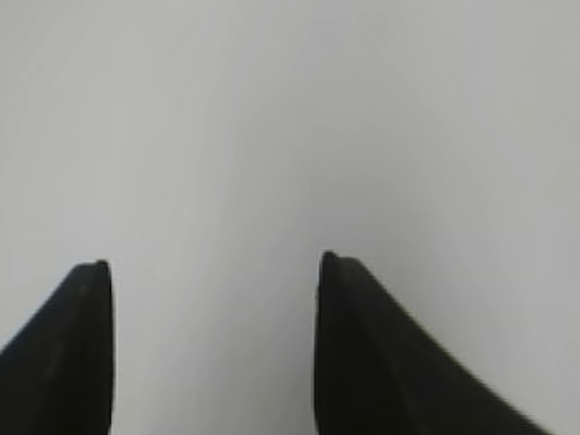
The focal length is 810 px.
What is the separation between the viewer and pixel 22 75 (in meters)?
0.371

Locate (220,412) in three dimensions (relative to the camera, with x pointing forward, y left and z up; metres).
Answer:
(0.323, 0.027, -0.075)

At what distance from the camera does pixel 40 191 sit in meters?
0.351

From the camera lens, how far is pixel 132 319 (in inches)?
13.12

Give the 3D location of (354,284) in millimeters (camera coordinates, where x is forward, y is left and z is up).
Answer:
(111, -9, -9)

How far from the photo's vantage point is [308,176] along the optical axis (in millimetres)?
361

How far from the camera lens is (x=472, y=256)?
352 millimetres

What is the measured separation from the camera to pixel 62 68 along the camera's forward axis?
373 millimetres

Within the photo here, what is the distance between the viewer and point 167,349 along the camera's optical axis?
330 mm

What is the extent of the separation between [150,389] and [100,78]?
14.5cm

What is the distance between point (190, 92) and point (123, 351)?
0.400 ft

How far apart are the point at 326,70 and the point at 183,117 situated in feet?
0.233

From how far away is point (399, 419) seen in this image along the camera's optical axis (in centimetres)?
8.2

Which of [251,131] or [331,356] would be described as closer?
[331,356]

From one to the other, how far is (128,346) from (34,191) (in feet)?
0.267

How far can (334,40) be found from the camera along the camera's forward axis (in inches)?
15.24

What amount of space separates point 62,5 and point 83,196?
10.3 cm

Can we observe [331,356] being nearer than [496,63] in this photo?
Yes

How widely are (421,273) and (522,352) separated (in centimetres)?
4.9

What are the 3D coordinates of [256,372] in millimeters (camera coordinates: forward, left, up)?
(329, 13, -61)
